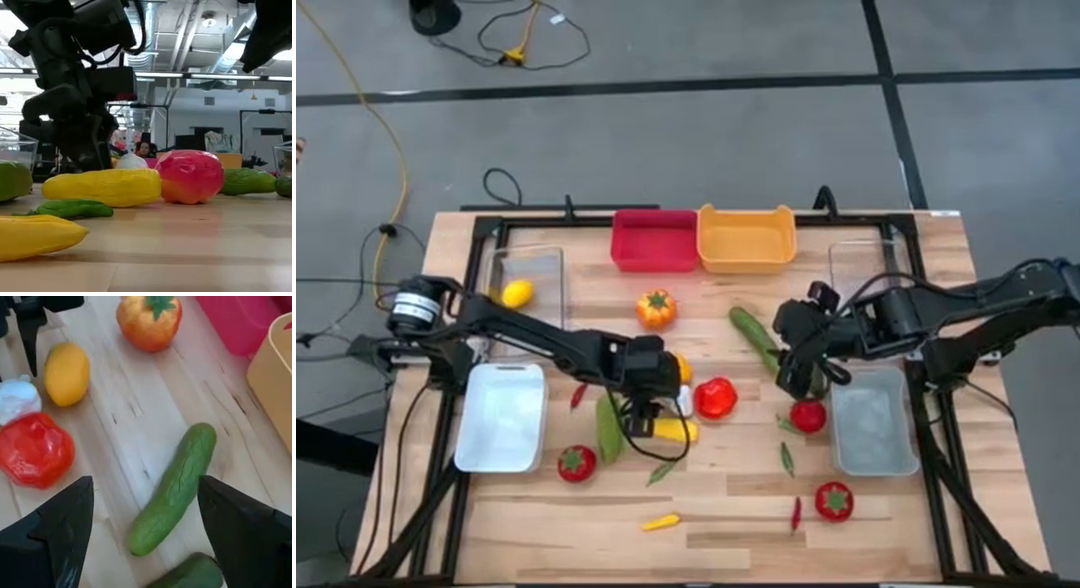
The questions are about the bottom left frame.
Input: Determine how far the end effector tips are from the green cucumber @ x=174, y=487.
Output: 164 millimetres
